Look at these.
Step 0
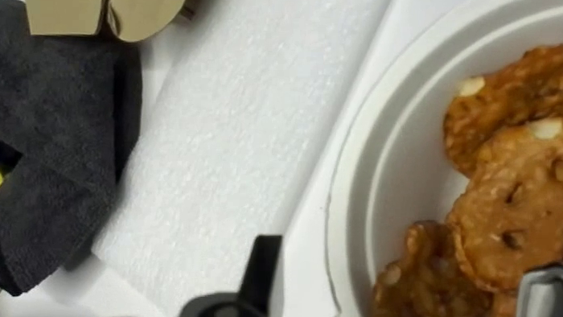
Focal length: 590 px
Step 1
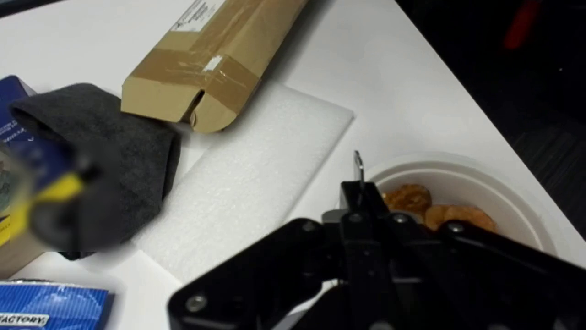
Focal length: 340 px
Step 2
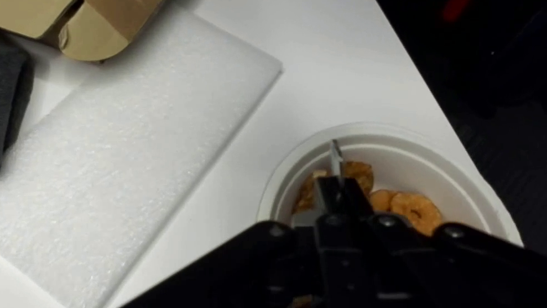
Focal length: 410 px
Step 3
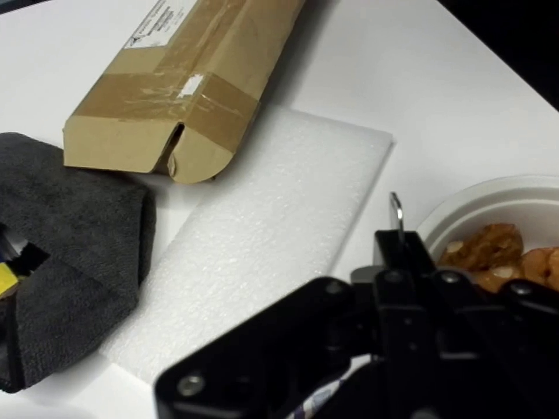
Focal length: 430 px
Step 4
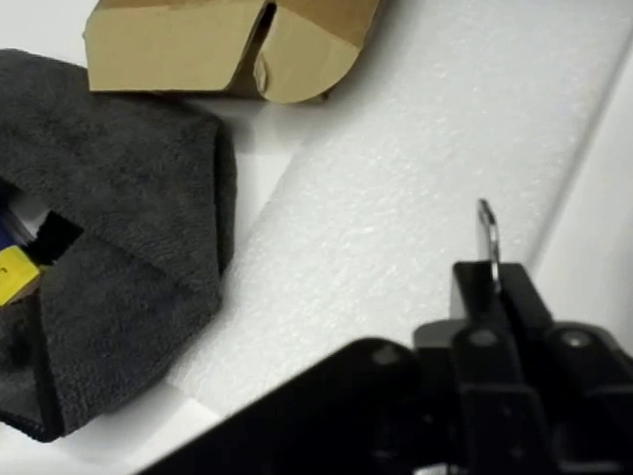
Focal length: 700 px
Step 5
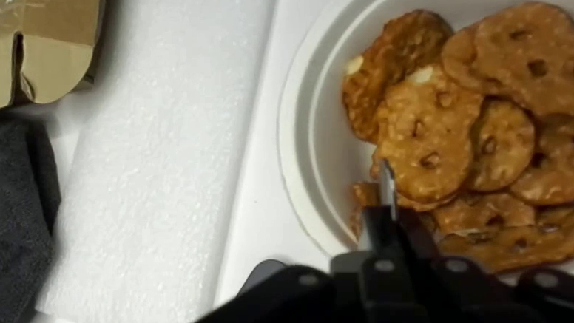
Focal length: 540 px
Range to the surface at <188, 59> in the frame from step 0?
That's 13.3 inches.
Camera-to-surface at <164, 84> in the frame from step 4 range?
It's roughly 12.2 inches from the lens.
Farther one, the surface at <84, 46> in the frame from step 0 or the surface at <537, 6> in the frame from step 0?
The surface at <84, 46> in the frame from step 0, I'd say.
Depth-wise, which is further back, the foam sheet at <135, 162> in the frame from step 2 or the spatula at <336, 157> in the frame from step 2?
It's the foam sheet.
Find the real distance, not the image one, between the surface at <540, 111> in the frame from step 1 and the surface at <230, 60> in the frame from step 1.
Around 53.4 inches, point to point.
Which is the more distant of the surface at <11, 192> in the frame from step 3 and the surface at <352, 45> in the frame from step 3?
The surface at <352, 45> in the frame from step 3 is the farther one.
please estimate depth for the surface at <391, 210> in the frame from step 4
It's about 11.1 inches away.
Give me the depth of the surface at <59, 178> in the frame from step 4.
About 11.5 inches.
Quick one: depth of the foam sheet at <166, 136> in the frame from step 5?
I'd estimate 12.3 inches.
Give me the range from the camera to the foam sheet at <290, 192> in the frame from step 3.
About 12.5 inches from the camera.
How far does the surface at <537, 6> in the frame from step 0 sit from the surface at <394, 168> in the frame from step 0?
Looks like 2.8 inches.
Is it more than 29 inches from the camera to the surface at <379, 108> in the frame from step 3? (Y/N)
N
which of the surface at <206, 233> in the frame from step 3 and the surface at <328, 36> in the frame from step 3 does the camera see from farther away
The surface at <328, 36> in the frame from step 3 is more distant.
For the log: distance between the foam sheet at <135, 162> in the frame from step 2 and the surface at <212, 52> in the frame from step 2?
It comes to 4.6 inches.
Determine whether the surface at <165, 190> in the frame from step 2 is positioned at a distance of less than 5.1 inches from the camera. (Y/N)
N
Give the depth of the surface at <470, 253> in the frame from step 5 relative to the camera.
I'd say 8.2 inches.
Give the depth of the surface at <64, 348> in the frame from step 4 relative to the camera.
The depth is 10.3 inches.
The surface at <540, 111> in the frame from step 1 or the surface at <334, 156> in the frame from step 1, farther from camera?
The more distant is the surface at <540, 111> in the frame from step 1.
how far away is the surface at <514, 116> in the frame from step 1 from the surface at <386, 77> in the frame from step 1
Close to 45.2 inches.
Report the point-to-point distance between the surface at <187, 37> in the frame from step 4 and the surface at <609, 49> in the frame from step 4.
Estimated: 7.1 inches.
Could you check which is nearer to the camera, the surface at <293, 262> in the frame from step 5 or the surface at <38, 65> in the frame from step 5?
Pretty sure it's the surface at <293, 262> in the frame from step 5.
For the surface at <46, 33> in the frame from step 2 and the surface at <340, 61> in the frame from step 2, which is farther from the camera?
The surface at <340, 61> in the frame from step 2 sits farther back.
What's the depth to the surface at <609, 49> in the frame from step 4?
Maybe 11.2 inches.
